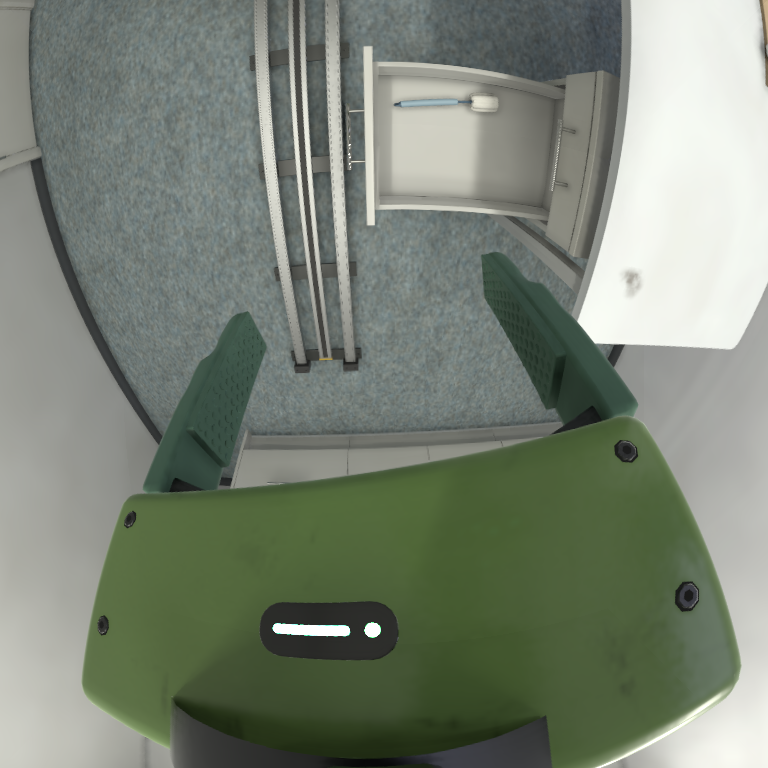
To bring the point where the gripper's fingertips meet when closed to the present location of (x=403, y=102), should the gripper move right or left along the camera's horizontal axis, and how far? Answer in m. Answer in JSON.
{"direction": "right", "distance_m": 0.054}

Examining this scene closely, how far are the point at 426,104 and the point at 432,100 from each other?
18 millimetres

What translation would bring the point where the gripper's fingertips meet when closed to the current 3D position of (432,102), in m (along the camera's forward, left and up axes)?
(0.438, -0.123, 0.629)

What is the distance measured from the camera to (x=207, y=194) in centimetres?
96.1

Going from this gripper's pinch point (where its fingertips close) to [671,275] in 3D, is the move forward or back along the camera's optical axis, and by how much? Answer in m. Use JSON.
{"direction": "forward", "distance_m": 0.317}

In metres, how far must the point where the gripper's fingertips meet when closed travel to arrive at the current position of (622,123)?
0.531

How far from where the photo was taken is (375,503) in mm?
46

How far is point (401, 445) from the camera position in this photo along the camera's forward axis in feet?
6.064

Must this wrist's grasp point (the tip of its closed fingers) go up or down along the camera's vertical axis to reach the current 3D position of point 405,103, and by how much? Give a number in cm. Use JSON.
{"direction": "up", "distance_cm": 62.6}

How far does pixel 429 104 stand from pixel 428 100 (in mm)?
11

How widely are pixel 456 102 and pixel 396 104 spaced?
5.66 inches

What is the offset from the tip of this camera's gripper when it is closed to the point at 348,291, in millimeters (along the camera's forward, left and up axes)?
(1111, 130, 324)

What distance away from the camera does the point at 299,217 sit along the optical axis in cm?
107.0

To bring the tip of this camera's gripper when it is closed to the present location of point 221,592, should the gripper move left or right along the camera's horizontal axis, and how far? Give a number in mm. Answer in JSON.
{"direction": "left", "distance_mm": 17}

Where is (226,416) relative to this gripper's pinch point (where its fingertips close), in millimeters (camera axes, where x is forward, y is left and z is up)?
(-33, 48, -48)

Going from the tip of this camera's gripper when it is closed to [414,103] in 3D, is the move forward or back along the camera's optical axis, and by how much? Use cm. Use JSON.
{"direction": "forward", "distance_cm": 44.3}

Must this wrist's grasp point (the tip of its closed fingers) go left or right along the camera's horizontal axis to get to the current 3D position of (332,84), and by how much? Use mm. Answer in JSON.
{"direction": "left", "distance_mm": 151}

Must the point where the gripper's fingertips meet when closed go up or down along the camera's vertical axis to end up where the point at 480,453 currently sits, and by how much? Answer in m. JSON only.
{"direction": "down", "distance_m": 0.047}

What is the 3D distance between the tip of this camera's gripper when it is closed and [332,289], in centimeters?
120.9

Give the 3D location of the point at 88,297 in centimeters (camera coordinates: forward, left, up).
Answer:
(115.4, 148.1, 43.3)
